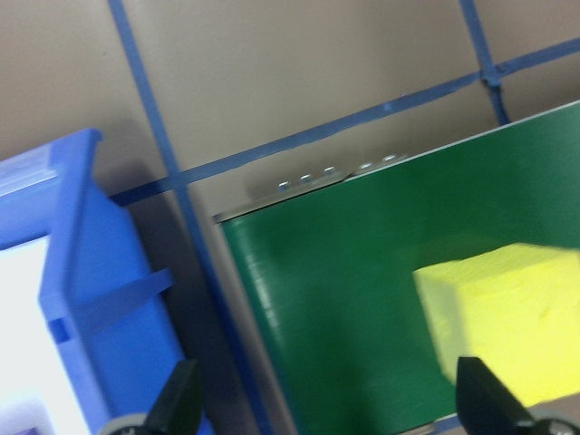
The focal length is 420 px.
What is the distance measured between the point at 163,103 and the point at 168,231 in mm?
95

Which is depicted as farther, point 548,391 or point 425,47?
point 425,47

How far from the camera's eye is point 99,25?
30.7cm

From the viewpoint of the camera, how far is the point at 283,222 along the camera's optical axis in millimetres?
240

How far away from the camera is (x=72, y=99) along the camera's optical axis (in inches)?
12.24

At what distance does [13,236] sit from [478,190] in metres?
0.290

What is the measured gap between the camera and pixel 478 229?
241mm

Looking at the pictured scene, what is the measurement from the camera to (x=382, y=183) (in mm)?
239

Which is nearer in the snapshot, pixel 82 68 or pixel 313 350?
pixel 313 350

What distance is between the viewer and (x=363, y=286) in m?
0.244

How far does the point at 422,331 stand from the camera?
9.66 inches

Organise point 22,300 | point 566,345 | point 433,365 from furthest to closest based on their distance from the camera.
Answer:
point 22,300 → point 433,365 → point 566,345

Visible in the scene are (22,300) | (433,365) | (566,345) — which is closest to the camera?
(566,345)

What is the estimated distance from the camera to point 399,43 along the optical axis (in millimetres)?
302

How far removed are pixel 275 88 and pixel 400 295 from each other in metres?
0.170

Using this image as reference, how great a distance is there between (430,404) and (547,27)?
27.1 cm

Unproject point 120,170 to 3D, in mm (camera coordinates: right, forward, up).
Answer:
(-130, 313, 35)

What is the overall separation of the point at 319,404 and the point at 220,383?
0.103 metres

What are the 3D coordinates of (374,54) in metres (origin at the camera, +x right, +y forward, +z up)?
(0.058, 0.303, 0.118)

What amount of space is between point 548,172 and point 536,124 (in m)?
0.028

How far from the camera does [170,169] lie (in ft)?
1.025

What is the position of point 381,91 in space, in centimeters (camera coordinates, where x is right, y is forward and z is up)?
(6.4, 30.4, 9.1)

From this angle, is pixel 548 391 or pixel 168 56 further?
pixel 168 56
